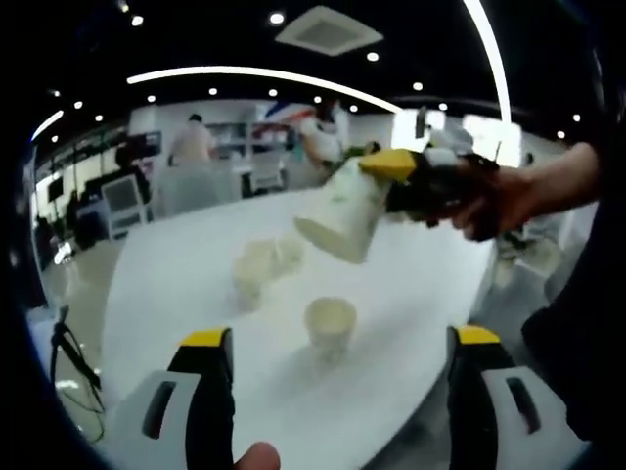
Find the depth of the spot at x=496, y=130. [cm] 329.5 cm
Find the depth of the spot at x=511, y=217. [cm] 18.8 cm
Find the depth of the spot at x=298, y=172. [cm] 261.4 cm
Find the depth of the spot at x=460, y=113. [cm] 381.3 cm
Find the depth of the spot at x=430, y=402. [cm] 20.9 cm
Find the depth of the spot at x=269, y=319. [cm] 35.9 cm
